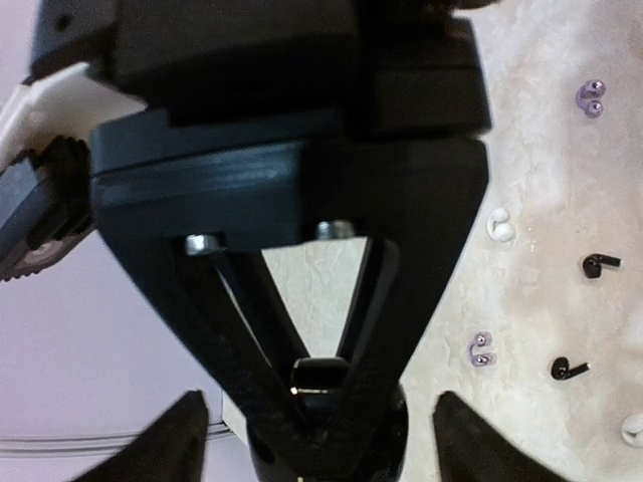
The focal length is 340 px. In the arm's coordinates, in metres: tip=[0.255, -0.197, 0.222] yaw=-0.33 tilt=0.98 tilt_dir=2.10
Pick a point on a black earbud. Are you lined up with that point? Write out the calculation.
Black earbud: pixel (593, 265)
Going straight down, the gripper lands at: (319, 413)
Gap right in the image ≈ 0.059 m
Gap up in the image ≈ 0.046 m
Image right, in the arm's axes = (cos(yaw), sin(yaw)) = (cos(-0.33), sin(-0.33)) = (0.946, -0.324)
Image up, in the arm's axes = (-sin(yaw), cos(yaw)) = (0.324, 0.946)
Move = gap right * image right + gap up * image up = 0.059 * (0.946, -0.324) + 0.046 * (0.324, 0.946) = (0.071, 0.024) m
Target = tip + move = (0.255, -0.197) + (0.071, 0.024) = (0.326, -0.173) m
Length of the move = sqrt(0.071^2 + 0.024^2) = 0.075 m
Lined up (within 0.02 m)? 0.075 >= 0.02, so no
